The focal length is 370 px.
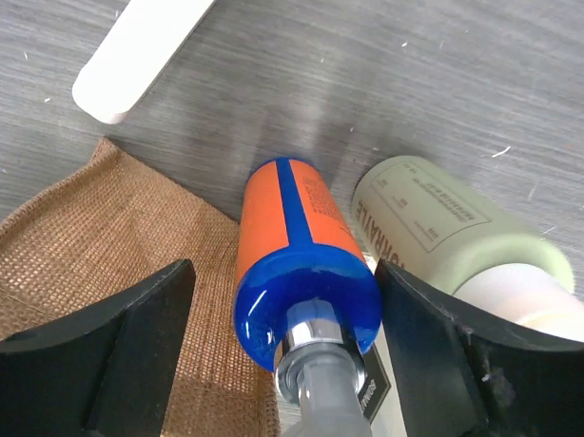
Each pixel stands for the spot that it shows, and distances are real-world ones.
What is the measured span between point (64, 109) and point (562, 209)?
1.148 feet

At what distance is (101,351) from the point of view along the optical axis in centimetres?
7.8

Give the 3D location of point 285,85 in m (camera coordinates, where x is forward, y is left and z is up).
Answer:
(0.227, 0.004, 0.081)

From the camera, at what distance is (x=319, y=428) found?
0.08 metres

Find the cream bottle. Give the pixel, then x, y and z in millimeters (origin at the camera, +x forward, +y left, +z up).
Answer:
(437, 219), at (167, -65, -1)

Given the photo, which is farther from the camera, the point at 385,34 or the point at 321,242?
the point at 385,34

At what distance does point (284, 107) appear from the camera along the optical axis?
232 mm

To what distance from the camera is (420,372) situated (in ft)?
0.32

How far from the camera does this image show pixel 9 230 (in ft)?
0.44

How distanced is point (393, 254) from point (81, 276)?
0.14m

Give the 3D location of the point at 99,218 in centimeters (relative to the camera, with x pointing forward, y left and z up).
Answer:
(17.6, 9.2, 0.0)

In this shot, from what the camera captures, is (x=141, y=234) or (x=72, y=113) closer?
(x=141, y=234)

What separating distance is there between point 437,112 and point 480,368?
20.8 centimetres

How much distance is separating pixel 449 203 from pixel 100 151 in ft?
0.66

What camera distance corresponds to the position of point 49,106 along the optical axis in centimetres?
22.1

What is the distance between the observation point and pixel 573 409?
0.162 feet

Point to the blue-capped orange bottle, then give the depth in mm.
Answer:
(303, 276), 122 mm

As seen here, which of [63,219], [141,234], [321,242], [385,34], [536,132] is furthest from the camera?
[536,132]

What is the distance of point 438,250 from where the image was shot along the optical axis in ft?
0.50
